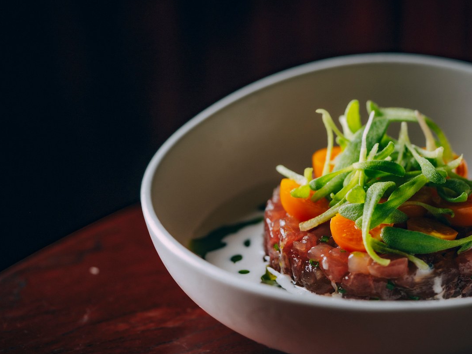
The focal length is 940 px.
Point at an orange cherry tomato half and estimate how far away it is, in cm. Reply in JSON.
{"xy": [351, 233], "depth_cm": 32.8}
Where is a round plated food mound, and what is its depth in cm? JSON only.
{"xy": [398, 274], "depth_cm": 31.9}
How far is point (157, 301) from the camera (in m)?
0.353
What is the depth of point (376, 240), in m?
0.320
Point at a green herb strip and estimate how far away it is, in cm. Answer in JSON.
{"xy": [425, 241], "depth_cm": 31.7}
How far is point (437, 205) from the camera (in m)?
0.343
